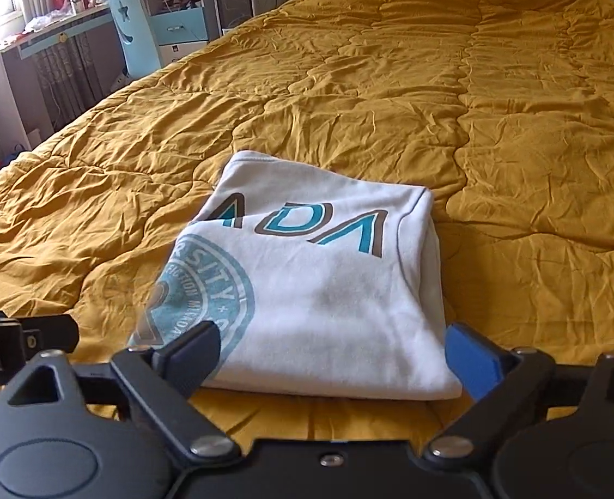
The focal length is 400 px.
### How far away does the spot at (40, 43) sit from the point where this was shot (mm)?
around 1594 mm

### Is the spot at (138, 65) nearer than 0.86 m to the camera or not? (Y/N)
N

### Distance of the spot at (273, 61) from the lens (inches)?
around 38.3 in

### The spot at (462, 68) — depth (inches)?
around 34.0 in

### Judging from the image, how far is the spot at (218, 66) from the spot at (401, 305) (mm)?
around 909 mm

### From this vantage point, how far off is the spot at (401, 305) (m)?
around 0.302 m

